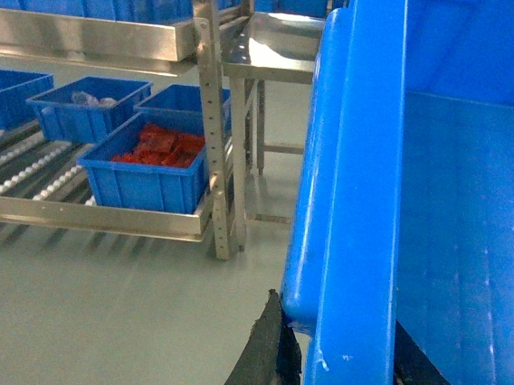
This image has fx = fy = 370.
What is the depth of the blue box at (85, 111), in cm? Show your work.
True size ≈ 48.6 cm
Edges: (41, 128), (150, 88)
Apparent size = √((150 − 41)² + (128 − 88)²) = 116 px
Depth = focal length × true size ÷ apparent size = 370 × 48.6 ÷ 116 = 155.0 cm
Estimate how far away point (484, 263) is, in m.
0.244
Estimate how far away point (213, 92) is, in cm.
99.5
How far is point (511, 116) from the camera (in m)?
0.292
